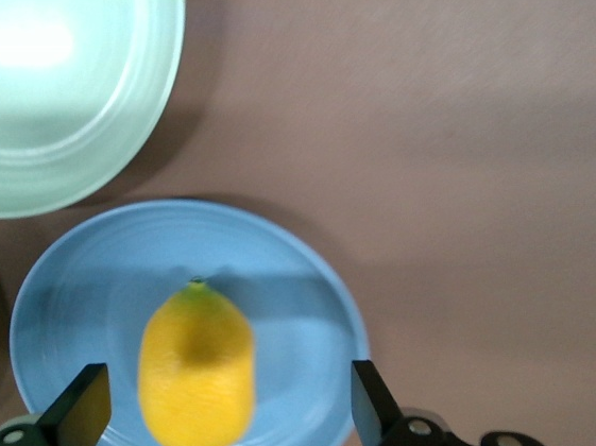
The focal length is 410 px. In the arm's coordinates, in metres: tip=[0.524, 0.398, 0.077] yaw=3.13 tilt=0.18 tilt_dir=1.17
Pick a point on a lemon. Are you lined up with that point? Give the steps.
Lemon: at (196, 364)
Going straight down, the gripper lands at: (241, 314)
Error right in the picture ≈ -0.019 m
Error up in the picture ≈ -0.012 m
Picture right, in the arm's axes = (cos(yaw), sin(yaw)) = (cos(3.13), sin(3.13)) = (-1.000, 0.012)
Picture up, in the arm's axes = (-sin(yaw), cos(yaw)) = (-0.012, -1.000)
Move = error right · picture right + error up · picture up = -0.019 · (-1.000, 0.012) + (-0.012) · (-0.012, -1.000) = (0.019, 0.012) m
Goal = tip + move = (0.524, 0.398) + (0.019, 0.012) = (0.543, 0.410) m
Distance to move = √(0.019² + 0.012²) = 0.022 m
Lined up (within 0.02 m)? 0.022 ≥ 0.02, so no
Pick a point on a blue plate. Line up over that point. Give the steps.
Blue plate: at (89, 295)
Going straight down, the gripper lands at: (241, 314)
Error right in the picture ≈ -0.092 m
Error up in the picture ≈ -0.006 m, ignoring height (the point only appears above the landing spot because of the viewpoint)
Picture right, in the arm's axes = (cos(yaw), sin(yaw)) = (cos(3.13), sin(3.13)) = (-1.000, 0.012)
Picture up, in the arm's axes = (-sin(yaw), cos(yaw)) = (-0.012, -1.000)
Move = error right · picture right + error up · picture up = -0.092 · (-1.000, 0.012) + (-0.006) · (-0.012, -1.000) = (0.092, 0.005) m
Goal = tip + move = (0.524, 0.398) + (0.092, 0.005) = (0.616, 0.403) m
Distance to move = √(0.092² + 0.005²) = 0.092 m
Lined up to begin with (within 0.02 m)? 0.092 ≥ 0.02, so no
